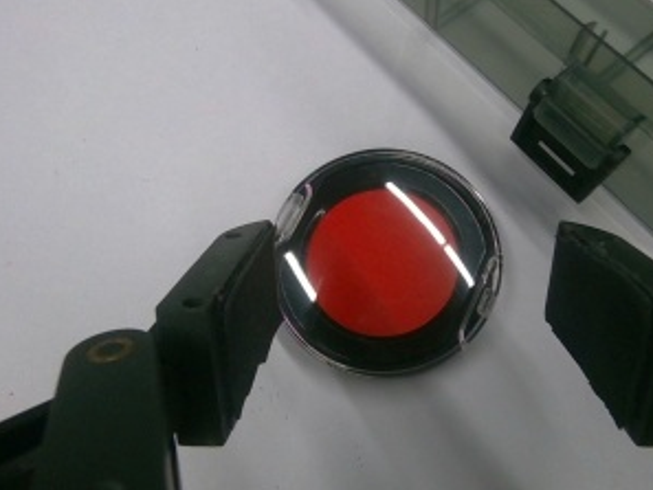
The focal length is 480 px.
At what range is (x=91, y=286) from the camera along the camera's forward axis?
0.469 ft

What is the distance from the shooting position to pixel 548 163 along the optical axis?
122 mm

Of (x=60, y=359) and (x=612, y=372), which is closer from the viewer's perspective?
(x=612, y=372)

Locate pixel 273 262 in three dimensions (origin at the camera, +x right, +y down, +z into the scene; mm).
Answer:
(-10, 4, 98)

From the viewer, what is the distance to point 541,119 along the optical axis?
113 millimetres

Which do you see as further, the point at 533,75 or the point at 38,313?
the point at 38,313

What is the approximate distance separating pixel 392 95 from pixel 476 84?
0.086 ft

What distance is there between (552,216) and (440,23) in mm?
68

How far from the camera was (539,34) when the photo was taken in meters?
0.107

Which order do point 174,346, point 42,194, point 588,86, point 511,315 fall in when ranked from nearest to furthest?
point 174,346 < point 588,86 < point 511,315 < point 42,194

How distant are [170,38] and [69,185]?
5.8 centimetres

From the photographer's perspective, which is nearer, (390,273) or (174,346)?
(174,346)

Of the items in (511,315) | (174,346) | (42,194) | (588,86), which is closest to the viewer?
(174,346)

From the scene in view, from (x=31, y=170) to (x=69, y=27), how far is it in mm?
53

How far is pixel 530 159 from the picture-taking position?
0.441 feet

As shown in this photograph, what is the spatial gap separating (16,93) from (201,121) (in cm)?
6.4

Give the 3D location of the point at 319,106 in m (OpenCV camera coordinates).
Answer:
(-0.002, -0.043, 0.149)

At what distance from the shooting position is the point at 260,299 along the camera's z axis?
0.297 ft

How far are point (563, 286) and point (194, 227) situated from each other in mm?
101

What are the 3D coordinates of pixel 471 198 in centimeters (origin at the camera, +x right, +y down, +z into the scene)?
(3.9, -1.2, 12.4)

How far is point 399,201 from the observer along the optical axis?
12.8 centimetres

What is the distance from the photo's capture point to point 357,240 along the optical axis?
0.417 feet

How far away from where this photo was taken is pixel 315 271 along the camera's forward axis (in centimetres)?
12.7
